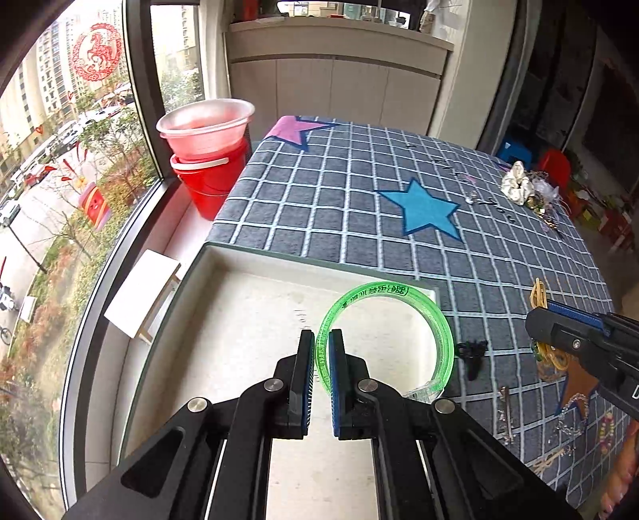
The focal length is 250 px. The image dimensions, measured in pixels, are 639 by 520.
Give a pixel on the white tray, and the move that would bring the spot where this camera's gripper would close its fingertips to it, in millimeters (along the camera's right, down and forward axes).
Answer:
[248,316], offset (-63, 2, 71)

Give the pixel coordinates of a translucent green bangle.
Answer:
[435, 320]

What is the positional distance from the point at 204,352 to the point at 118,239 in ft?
2.96

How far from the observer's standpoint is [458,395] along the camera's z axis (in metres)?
0.17

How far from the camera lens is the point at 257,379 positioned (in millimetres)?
171

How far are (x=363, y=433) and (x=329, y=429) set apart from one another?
108 millimetres

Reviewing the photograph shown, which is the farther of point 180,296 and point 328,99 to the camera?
point 328,99

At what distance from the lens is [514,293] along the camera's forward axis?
237mm

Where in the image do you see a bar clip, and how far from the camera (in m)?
(505,414), 0.156 m

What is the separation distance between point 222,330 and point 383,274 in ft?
0.47

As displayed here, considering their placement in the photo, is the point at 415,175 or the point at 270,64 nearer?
the point at 415,175

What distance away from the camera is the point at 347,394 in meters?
0.07

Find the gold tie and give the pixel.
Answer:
(539,294)

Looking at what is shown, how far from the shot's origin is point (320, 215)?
0.28 metres

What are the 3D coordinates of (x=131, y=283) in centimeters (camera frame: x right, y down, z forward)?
(-61.4, 3.2, 61.7)

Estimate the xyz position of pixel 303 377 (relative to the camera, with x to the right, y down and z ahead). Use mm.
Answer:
(-7, 39, 85)

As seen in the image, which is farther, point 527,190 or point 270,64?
point 270,64

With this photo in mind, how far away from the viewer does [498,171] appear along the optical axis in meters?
0.43

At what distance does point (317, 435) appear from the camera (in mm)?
150

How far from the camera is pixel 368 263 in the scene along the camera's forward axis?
24.9 centimetres

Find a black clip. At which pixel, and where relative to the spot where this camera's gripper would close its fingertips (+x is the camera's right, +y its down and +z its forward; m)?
(471, 352), offset (0.136, 0.037, 0.056)

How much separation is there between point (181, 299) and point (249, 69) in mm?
1340
